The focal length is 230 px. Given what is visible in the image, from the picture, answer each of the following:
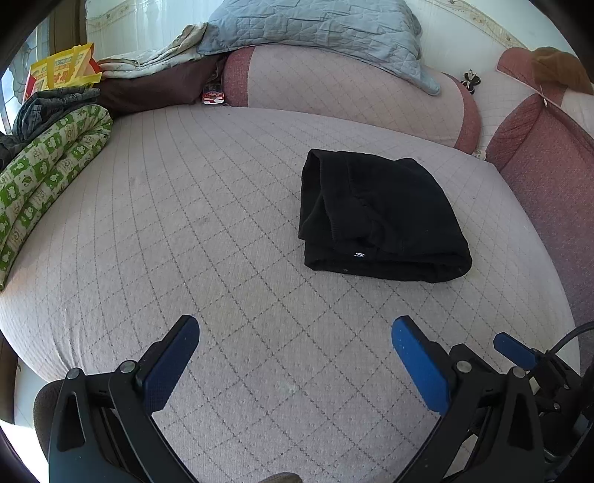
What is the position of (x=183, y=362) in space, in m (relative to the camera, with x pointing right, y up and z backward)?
(-0.051, -0.051, -0.085)

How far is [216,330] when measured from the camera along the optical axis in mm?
175

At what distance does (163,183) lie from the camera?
286 millimetres

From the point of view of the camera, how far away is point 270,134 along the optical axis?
0.39m

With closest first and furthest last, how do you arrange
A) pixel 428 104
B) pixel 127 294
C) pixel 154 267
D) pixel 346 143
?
pixel 127 294 → pixel 154 267 → pixel 346 143 → pixel 428 104

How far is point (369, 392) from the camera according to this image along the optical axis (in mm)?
153

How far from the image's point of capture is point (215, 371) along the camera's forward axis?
0.15 m

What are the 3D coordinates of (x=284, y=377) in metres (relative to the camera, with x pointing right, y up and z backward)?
(-0.009, -0.099, -0.157)

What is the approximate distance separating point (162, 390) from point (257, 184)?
27.2 cm

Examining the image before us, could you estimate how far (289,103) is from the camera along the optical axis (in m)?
0.51

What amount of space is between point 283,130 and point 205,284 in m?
0.34

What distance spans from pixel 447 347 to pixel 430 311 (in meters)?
0.04

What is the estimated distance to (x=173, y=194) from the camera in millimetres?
273

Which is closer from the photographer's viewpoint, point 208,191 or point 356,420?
point 356,420

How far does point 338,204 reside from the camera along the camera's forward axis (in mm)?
215

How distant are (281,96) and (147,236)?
1.607ft

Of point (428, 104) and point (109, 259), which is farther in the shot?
point (428, 104)
